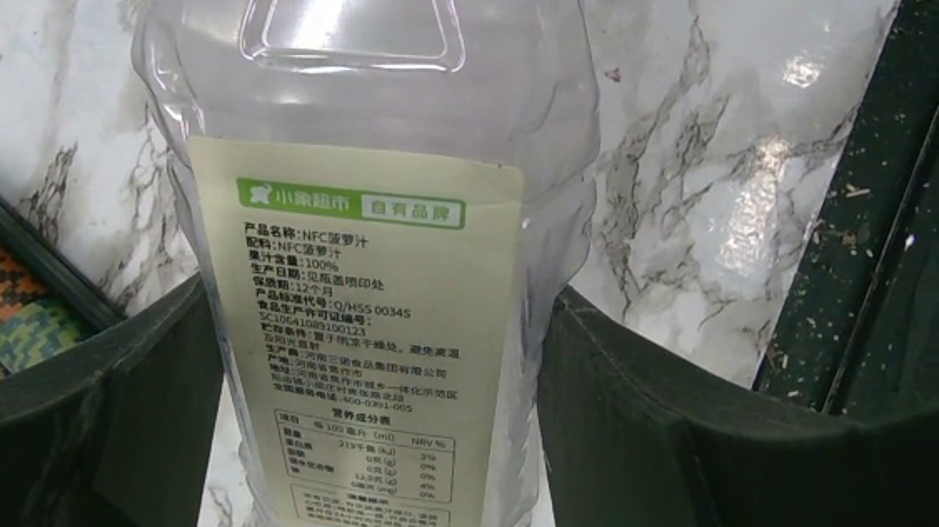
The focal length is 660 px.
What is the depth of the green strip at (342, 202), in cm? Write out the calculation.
True size ≈ 3.5 cm
Endpoints: (239, 192), (465, 216)
Size in the image = √((465 − 239)² + (216 − 192)²) = 227 px
Depth = focal length × true size / size in the image = 660 × 3.5 / 227 = 10.2 cm
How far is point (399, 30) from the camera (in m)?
0.092
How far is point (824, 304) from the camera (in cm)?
30.5
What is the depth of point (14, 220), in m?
0.354
